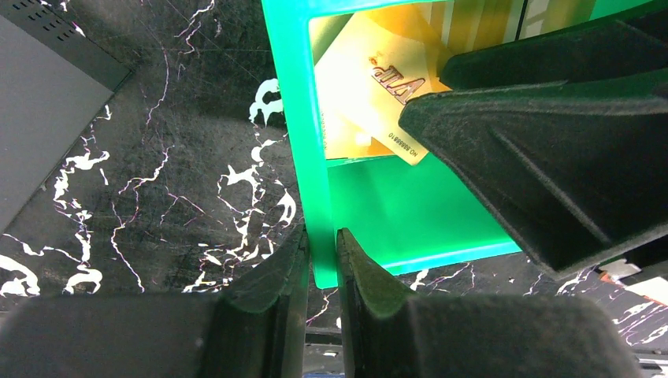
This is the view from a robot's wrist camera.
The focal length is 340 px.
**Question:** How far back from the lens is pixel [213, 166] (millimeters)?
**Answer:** 196 millimeters

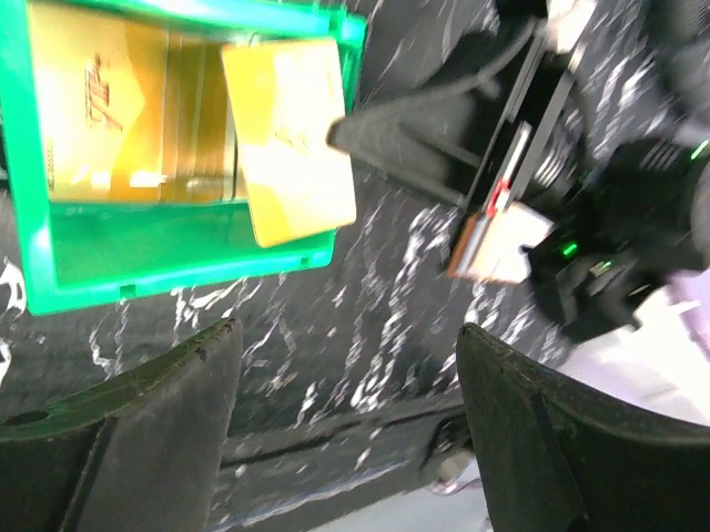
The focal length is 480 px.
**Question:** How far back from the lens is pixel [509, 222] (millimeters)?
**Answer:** 490 millimeters

